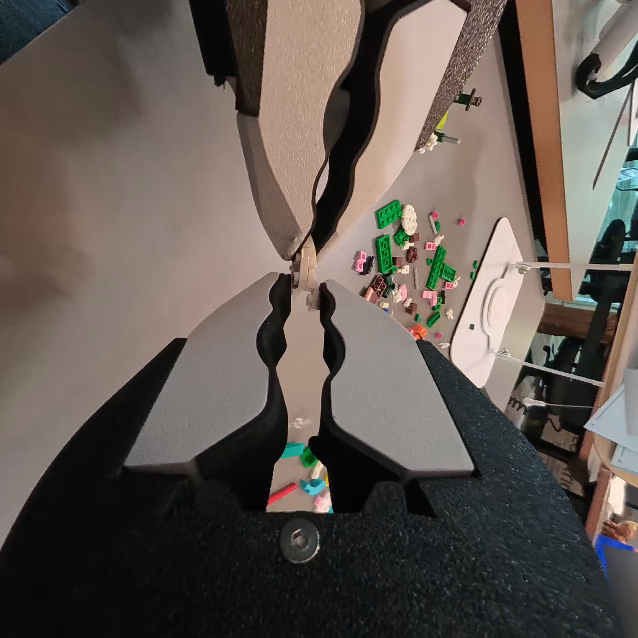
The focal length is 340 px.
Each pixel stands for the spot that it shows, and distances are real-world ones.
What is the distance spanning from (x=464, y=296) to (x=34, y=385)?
44.6 cm

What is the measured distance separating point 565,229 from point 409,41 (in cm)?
60.1

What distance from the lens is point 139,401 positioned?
0.242ft

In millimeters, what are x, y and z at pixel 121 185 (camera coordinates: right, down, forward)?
(-96, -65, 157)

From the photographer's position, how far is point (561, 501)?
0.202 feet

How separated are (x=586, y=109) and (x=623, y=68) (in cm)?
6.5

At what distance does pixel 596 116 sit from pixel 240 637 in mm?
790

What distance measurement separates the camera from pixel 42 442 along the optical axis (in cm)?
15.5

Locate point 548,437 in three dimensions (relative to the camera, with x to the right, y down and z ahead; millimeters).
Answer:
(1991, 1028, 3100)

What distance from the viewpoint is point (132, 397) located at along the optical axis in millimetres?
75

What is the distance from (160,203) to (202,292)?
0.053 m

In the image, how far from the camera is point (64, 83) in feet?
0.441

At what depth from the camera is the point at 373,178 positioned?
121mm

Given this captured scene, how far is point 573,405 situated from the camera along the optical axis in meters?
1.586

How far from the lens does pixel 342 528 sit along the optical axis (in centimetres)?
5.2

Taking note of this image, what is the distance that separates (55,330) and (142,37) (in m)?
0.144

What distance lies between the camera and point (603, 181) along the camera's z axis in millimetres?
692

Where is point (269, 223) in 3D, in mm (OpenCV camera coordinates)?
(-19, -35, 121)
